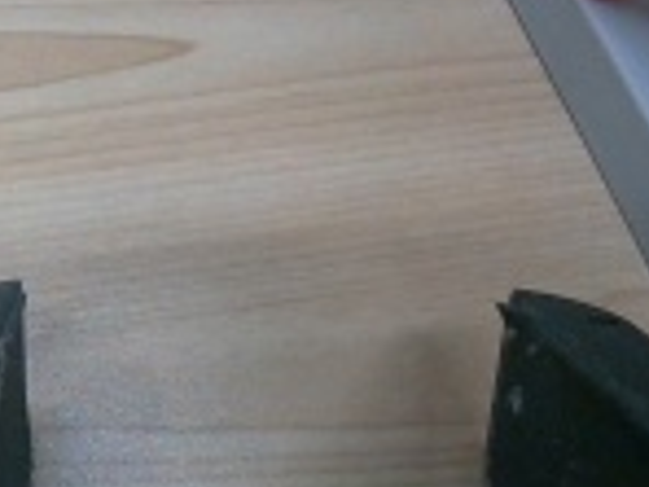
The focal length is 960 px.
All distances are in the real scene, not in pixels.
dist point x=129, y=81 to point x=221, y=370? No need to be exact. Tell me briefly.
Straight line: 5 centimeters.
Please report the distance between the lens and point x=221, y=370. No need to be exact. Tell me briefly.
11 centimeters or so.
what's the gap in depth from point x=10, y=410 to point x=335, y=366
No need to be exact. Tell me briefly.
by 3 centimeters
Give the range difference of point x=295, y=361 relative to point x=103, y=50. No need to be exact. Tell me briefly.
Around -2 centimeters, I think.
